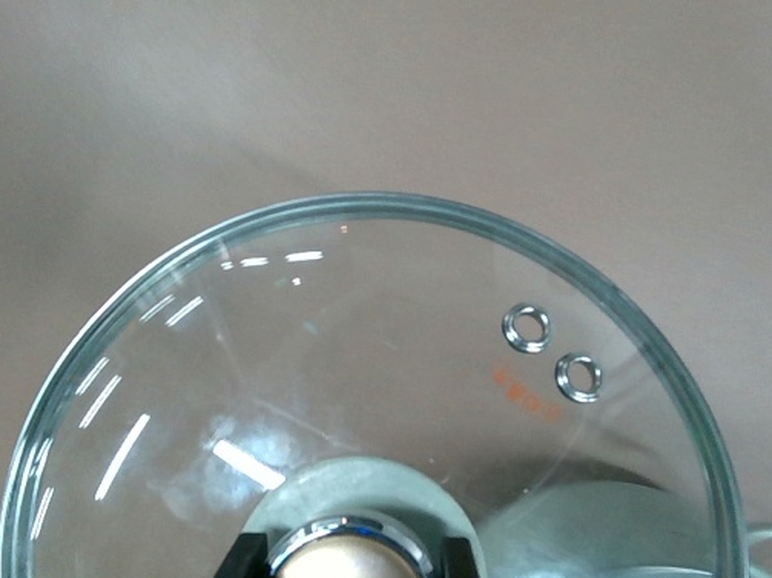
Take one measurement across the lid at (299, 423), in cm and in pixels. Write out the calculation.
Actual size ≈ 22.0 cm
Edges: (37, 401), (728, 461)
Size in the image = √((728 − 37)² + (461 − 401)²) = 694 px
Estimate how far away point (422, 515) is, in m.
0.155
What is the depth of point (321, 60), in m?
0.403
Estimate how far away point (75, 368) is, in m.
0.191
